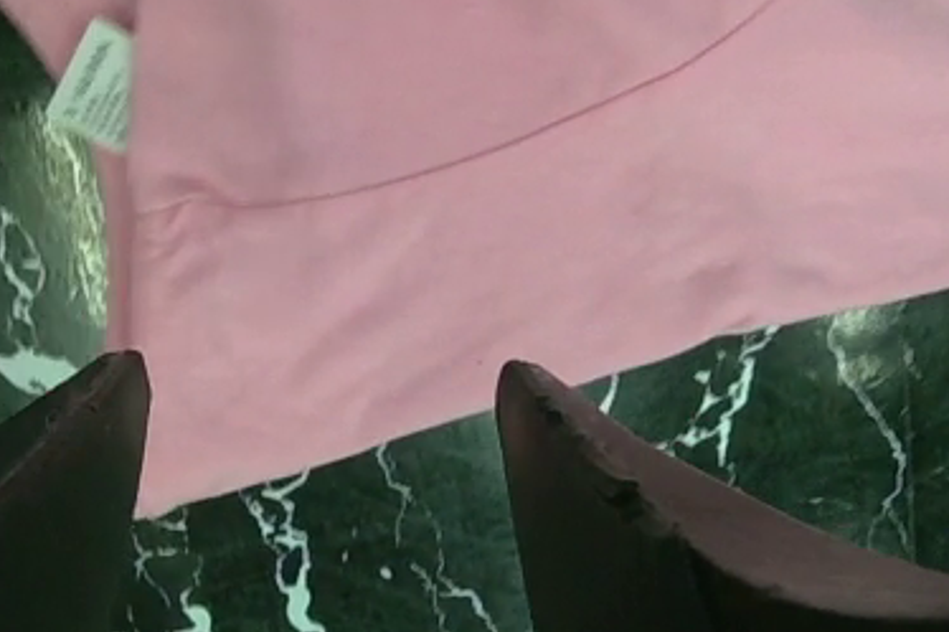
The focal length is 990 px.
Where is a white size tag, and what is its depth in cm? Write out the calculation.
Position in the image: (90, 105)
Opposite edges: (83, 136), (126, 33)
Span in the image = √((126 - 83)² + (136 - 33)²) = 112 px
Physical span ≈ 3.2 cm
Distance = focal length · physical span / span in the image = 990 · 3.2 / 112 = 28.3 cm
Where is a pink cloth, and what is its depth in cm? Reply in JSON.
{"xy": [610, 1], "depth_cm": 27.5}
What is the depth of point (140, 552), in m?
0.32
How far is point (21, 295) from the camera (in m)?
0.29
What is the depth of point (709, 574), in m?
0.07
